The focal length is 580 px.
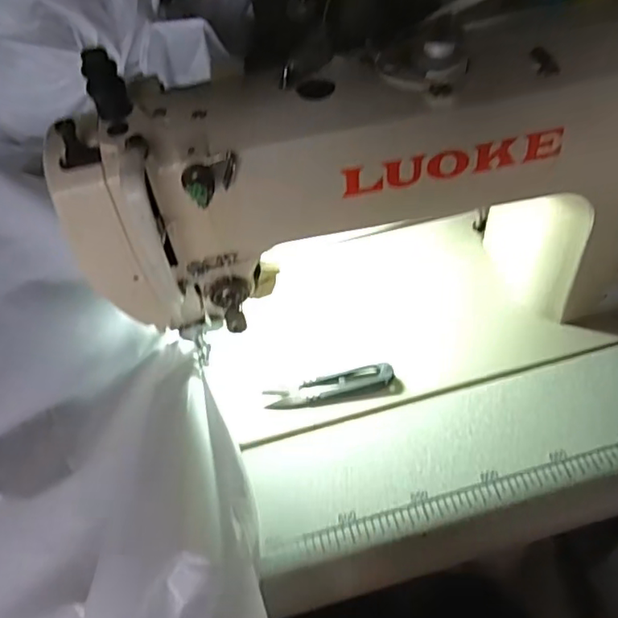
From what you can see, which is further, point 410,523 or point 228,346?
point 228,346

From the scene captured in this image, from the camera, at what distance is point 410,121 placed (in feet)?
1.006

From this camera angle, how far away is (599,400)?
17.03 inches

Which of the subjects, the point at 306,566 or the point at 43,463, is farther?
the point at 43,463

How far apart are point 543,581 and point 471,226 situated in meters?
0.766

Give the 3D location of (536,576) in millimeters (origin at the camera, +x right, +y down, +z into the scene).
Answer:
(397, 468, 1019)

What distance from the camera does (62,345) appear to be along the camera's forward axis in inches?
19.70

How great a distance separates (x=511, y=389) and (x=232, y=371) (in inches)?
8.57

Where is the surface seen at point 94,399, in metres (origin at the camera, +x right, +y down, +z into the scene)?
(-0.169, 0.071, 0.459)

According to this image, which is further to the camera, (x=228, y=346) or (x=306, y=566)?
(x=228, y=346)

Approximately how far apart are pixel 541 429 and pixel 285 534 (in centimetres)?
19.6

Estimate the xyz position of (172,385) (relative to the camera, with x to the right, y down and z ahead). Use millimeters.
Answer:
(-106, 60, 454)

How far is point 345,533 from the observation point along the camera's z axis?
1.264 feet

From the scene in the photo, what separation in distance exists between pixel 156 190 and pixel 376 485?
24.5 centimetres

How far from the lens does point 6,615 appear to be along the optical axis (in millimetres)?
359

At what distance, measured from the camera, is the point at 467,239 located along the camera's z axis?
0.547 meters

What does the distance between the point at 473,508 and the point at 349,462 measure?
0.290 feet

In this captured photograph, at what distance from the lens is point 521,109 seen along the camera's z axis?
31.5 centimetres

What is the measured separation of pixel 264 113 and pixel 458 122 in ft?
0.338

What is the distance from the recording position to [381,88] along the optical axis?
0.311 metres

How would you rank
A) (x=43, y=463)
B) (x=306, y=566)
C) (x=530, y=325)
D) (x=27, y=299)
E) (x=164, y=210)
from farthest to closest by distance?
(x=27, y=299), (x=530, y=325), (x=43, y=463), (x=306, y=566), (x=164, y=210)

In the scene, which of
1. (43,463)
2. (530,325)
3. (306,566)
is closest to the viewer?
(306,566)

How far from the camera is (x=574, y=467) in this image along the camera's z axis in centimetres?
39.8
